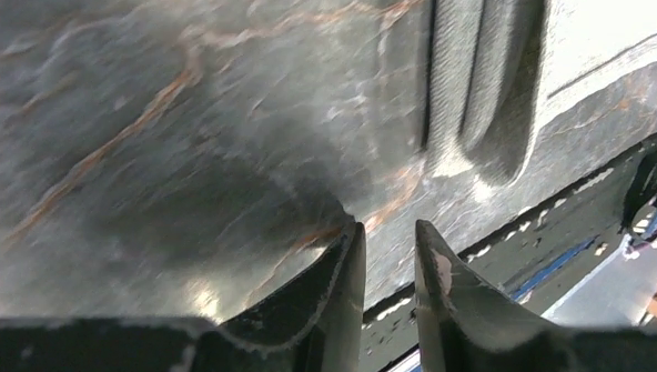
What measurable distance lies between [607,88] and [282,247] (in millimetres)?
180

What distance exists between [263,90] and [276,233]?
0.042 metres

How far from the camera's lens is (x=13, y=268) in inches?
3.75

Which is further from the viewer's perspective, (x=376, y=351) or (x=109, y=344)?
(x=376, y=351)

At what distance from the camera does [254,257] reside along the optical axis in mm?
131

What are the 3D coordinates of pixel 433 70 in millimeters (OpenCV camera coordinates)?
(30, -33, 135)

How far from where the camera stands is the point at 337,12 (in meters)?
0.107

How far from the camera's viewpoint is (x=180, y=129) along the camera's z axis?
0.327 ft

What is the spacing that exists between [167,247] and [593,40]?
0.171 metres

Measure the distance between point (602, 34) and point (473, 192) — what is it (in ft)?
0.273

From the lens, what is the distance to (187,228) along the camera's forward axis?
11.3 cm

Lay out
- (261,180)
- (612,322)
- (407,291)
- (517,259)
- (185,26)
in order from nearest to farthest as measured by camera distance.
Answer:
1. (185,26)
2. (261,180)
3. (407,291)
4. (517,259)
5. (612,322)

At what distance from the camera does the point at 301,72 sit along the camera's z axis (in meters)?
0.109

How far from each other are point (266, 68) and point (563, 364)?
3.32 inches

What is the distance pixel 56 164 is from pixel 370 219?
8.9 centimetres

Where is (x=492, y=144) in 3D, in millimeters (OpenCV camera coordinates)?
(60, -15, 170)

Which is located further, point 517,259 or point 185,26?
point 517,259

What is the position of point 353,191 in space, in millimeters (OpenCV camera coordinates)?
(8, 2, 142)

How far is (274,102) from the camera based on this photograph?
0.109 meters

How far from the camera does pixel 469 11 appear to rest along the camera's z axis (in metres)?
0.130

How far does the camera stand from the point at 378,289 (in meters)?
0.179

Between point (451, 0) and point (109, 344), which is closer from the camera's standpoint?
point (109, 344)

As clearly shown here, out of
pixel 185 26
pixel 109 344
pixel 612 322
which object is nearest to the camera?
pixel 109 344
